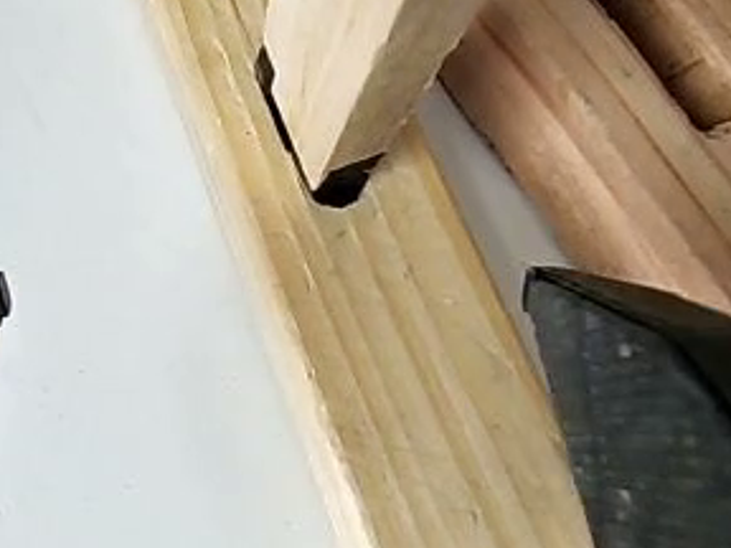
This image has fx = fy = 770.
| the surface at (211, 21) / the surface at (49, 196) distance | 4.5 centimeters |
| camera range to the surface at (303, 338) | 12.5 centimeters |
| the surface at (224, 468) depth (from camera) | 13.0 centimeters |
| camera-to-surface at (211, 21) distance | 14.0 centimeters |
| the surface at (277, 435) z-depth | 13.4 centimeters |
